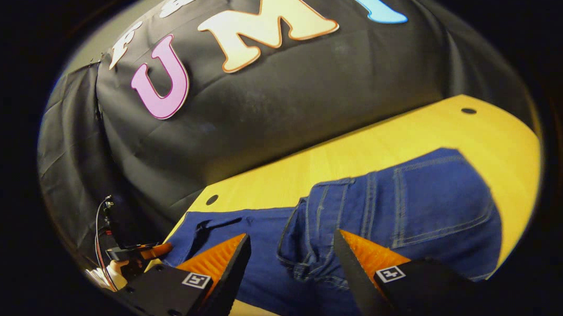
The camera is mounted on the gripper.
### What's the distance from my viewpoint to the spot at pixel (x=196, y=69) (cm)? Answer in JSON.
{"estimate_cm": 39.8}

### So how far away from us is the spot at pixel (x=384, y=104) in this picture (cm)? Answer in JSON.
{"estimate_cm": 40.5}

### What's the depth to the spot at pixel (x=184, y=265) (cm)? Answer in JSON.
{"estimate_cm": 7.6}

